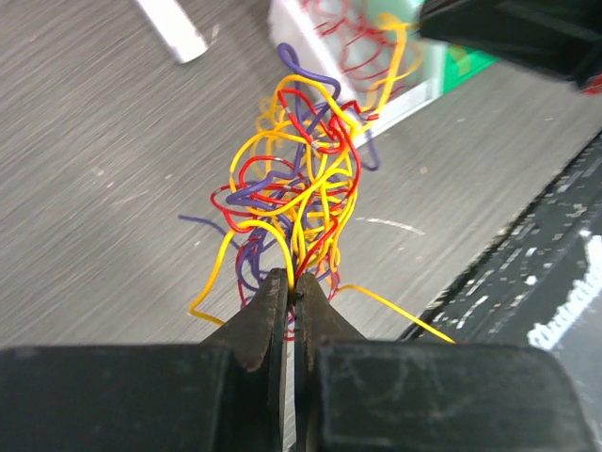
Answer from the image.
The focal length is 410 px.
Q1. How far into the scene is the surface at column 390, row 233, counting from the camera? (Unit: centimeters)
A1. I'd estimate 45.0 centimeters.

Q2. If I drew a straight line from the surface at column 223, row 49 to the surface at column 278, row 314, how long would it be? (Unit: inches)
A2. It comes to 15.7 inches.

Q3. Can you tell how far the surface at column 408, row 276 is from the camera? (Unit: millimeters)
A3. The camera is 450 millimeters from the surface at column 408, row 276.

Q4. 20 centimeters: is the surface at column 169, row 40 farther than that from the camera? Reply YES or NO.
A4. YES

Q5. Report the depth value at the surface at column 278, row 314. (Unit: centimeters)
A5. Around 9.9 centimeters.

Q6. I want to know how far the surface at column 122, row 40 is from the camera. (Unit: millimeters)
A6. The depth is 410 millimeters.

